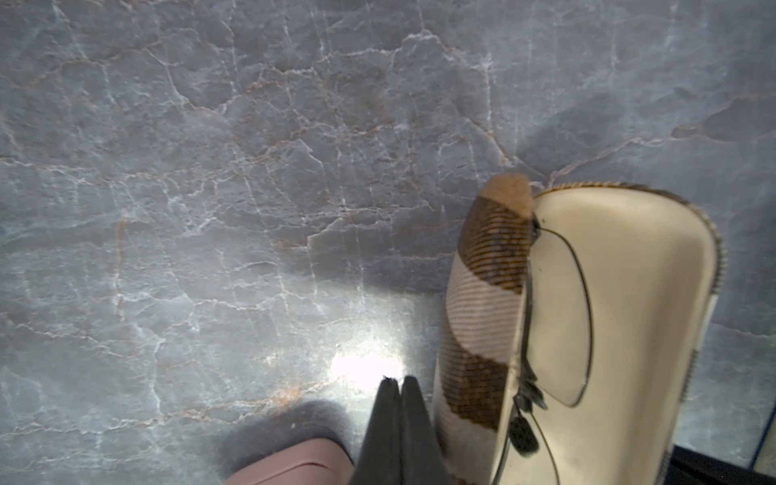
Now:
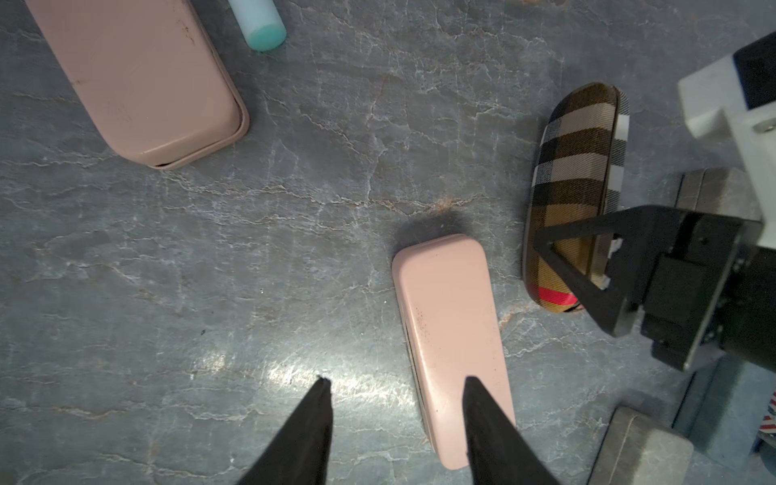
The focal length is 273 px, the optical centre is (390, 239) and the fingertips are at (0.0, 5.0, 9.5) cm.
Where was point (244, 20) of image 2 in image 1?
out of view
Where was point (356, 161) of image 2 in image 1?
[123, 369]
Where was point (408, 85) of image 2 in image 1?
[163, 230]
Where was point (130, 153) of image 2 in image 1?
out of view
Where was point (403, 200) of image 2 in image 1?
[217, 404]
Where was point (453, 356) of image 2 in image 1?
out of view
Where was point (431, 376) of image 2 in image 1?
out of view
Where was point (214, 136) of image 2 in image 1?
out of view
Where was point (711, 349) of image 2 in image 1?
out of view
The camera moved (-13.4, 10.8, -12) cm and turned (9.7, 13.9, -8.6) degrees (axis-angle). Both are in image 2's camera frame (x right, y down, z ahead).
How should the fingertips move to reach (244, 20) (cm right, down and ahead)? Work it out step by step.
Same point in image 1: out of view, so can't triangulate
Depth by eye ≈ 16.1 cm
Right of the camera ≈ -8.7 cm
Down from the camera ≈ -12.1 cm
From the fingertips = (right, down, depth) − fingertips = (-8.7, -12.1, 16.1) − (0.0, 5.0, 9.5) = (-8.7, -17.1, 6.6) cm
Would the fingertips close on that exact spot? no
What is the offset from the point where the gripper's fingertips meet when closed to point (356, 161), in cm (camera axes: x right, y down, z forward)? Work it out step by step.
Same point in image 1: (123, 369)
Lens distortion: small
Corrected for the turn = (123, 369) rotated by (-9.7, -13.9, 8.6) degrees = (-136, 428)
Disparity in x = -136 − 356 = -492 px
Pixels from centre = -136 − 390 = -526 px
Depth = (focal length × move right − pixels from centre × move ahead) ÷ disparity = (273 × (-13.4) − (-526) × (-12)) ÷ (-492) = (-3658.2 − 6312) ÷ (-492) = -9970.2 ÷ (-492) = 20.3 cm
Right of the camera ≈ -2.6 cm
Down from the camera ≈ -5.4 cm
From the fingertips = (right, down, depth) − fingertips = (-2.6, -5.4, 20.3) − (0.0, 5.0, 9.5) = (-2.6, -10.4, 10.8) cm
Would the fingertips close on that exact spot? no
